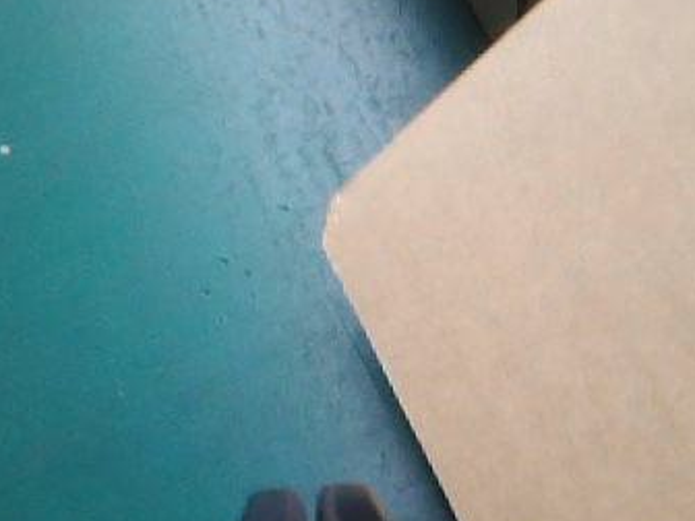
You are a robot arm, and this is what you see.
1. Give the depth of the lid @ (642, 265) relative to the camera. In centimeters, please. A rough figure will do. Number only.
36
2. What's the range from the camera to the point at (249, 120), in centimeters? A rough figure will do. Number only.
40
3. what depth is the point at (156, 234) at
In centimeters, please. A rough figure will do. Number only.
39
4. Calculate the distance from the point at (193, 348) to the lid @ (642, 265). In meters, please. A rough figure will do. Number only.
0.16
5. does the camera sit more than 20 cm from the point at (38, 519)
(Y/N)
Y
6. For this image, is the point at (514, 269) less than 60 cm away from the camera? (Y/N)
Y
